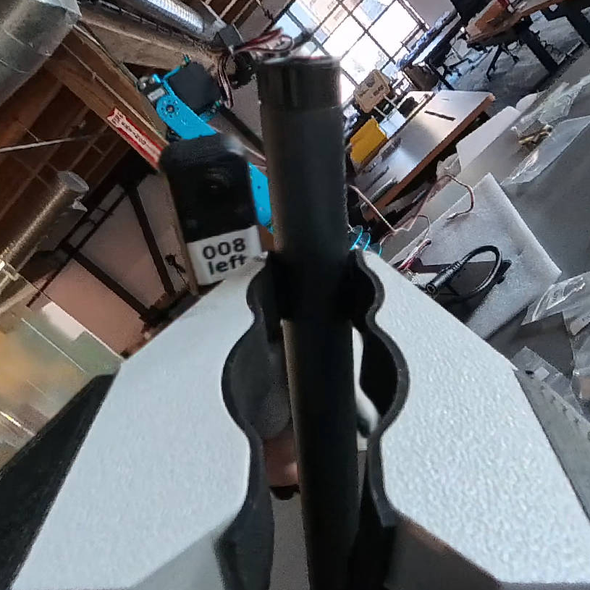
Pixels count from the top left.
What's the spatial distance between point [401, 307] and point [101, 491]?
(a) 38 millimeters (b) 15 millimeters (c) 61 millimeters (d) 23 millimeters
(c) 61 millimeters
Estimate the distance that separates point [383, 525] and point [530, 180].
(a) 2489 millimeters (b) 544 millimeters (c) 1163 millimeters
(b) 544 millimeters
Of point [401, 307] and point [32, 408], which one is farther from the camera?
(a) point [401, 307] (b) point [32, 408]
(b) point [32, 408]
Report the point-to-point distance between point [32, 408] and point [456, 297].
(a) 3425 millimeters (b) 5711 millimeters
(a) 3425 millimeters
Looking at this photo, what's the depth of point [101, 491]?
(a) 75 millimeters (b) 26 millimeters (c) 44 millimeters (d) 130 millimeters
(a) 75 millimeters
